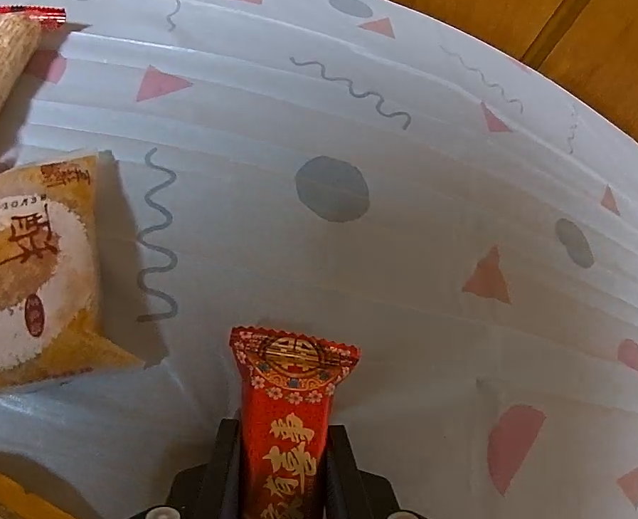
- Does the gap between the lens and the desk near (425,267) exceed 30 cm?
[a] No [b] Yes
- a
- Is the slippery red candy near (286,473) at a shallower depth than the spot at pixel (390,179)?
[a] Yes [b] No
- a
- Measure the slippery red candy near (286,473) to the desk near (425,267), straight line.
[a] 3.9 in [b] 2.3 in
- a
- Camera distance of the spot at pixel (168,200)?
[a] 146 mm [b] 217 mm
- a
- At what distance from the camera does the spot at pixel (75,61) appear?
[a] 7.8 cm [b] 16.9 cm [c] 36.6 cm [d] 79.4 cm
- b
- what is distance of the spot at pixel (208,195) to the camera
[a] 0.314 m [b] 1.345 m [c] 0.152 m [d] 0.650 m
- c
